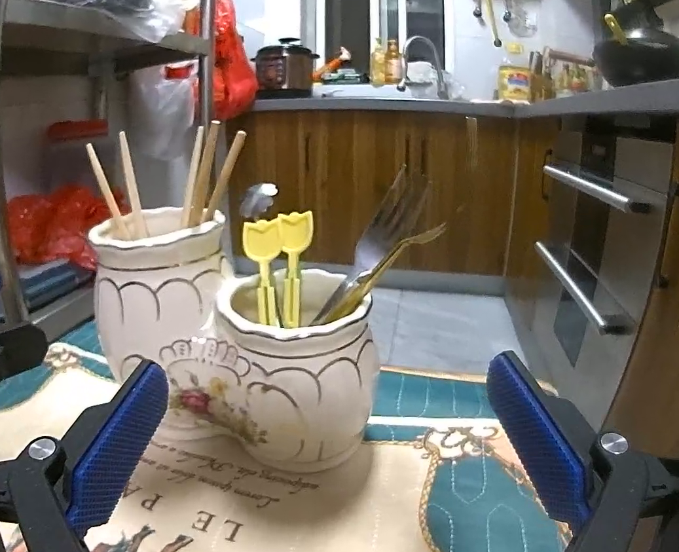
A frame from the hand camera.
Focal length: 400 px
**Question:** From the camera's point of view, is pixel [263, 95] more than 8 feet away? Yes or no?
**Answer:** No.

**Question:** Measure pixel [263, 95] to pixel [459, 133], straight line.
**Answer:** Just about 2.8 feet.

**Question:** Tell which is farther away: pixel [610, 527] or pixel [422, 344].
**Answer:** Pixel [422, 344] sits farther back.

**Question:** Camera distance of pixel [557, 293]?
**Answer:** About 3.0 feet from the camera.

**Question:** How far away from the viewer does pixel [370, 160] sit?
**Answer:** I'd say 5.0 feet.

